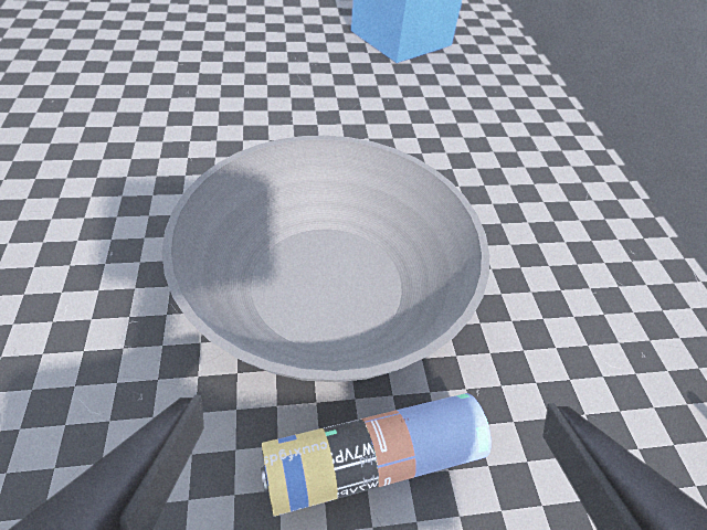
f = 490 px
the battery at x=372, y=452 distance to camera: 14 centimetres
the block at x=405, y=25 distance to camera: 31 centimetres
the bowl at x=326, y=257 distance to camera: 21 centimetres
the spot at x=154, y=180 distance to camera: 24 centimetres
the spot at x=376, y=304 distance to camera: 20 centimetres
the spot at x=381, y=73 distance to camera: 32 centimetres
